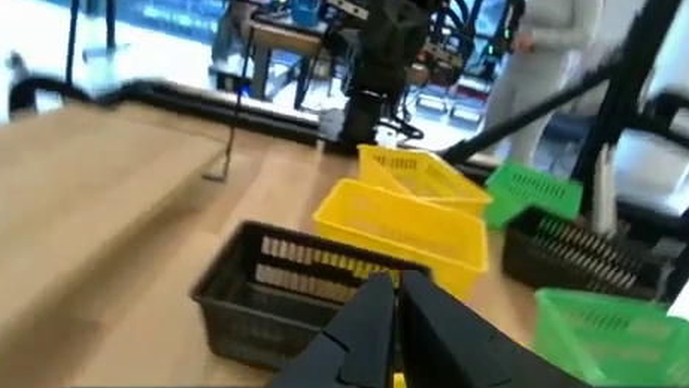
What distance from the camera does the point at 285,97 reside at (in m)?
3.13

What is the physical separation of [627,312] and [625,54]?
1.455 ft

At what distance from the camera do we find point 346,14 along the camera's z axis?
0.57 meters

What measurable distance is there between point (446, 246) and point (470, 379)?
0.44 metres

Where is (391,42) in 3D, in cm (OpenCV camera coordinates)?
(5.2, -16.8, 54.1)

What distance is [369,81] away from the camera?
0.72m

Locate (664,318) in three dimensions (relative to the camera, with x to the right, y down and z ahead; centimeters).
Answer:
(27.8, 10.8, 41.0)

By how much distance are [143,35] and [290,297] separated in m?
4.81

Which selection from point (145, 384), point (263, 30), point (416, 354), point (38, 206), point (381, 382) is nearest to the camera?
point (381, 382)

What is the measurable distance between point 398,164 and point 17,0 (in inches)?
206.89

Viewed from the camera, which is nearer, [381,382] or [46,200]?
[381,382]

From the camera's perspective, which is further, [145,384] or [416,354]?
[145,384]

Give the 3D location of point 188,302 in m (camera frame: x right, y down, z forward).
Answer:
(-0.118, 0.082, 0.363)

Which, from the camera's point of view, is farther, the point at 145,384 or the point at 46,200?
the point at 46,200

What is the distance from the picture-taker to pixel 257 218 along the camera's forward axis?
19.92 inches

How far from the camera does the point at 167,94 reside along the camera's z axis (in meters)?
0.80

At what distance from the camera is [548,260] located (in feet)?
1.61

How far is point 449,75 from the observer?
22.85 inches

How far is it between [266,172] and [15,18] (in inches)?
197.01

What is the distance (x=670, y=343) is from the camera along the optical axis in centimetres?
41.1

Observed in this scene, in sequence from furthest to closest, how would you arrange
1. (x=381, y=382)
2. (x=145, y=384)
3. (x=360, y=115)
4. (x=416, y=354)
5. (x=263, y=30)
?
1. (x=263, y=30)
2. (x=360, y=115)
3. (x=145, y=384)
4. (x=416, y=354)
5. (x=381, y=382)

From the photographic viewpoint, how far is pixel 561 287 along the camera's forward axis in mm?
495

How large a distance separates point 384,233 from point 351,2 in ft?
0.91
